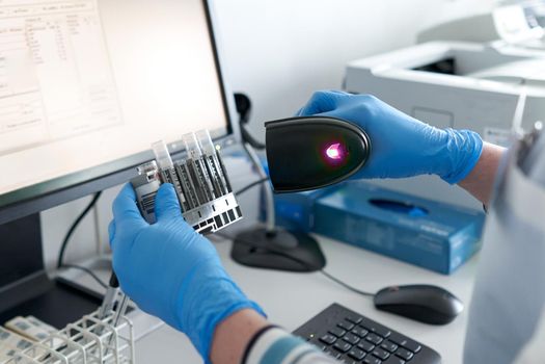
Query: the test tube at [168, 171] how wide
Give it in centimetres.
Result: 1.3
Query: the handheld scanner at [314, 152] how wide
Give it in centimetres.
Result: 6.8
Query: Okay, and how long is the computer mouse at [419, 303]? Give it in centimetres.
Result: 9.5
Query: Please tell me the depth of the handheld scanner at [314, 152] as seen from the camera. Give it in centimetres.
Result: 85.5
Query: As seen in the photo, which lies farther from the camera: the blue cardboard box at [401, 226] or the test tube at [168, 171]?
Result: blue cardboard box
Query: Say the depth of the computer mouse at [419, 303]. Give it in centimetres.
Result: 94.6
